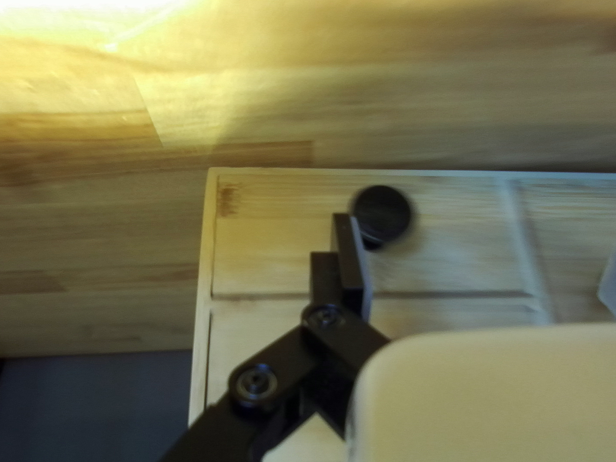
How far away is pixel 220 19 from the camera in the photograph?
0.176m

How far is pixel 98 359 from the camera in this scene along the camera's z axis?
586 millimetres

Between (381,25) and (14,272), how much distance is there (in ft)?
1.129

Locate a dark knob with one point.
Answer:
[382, 215]

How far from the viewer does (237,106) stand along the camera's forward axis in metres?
0.219

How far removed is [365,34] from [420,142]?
0.269 ft

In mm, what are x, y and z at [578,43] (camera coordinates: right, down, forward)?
(116, -81, 200)

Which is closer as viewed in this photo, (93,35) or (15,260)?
(93,35)

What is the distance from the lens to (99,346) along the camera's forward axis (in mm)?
553

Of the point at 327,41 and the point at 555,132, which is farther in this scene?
the point at 555,132

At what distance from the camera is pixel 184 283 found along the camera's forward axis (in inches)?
15.82

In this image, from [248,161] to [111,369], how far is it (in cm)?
45.0

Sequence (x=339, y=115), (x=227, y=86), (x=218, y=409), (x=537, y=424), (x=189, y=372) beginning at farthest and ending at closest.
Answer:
(x=189, y=372) > (x=339, y=115) > (x=227, y=86) > (x=218, y=409) > (x=537, y=424)

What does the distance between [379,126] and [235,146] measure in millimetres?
77

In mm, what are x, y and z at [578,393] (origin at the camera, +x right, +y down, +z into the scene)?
(39, 24, 67)

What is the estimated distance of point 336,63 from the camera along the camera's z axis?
0.656ft

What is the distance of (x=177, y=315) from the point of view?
47.0cm

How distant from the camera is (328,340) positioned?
0.095 meters
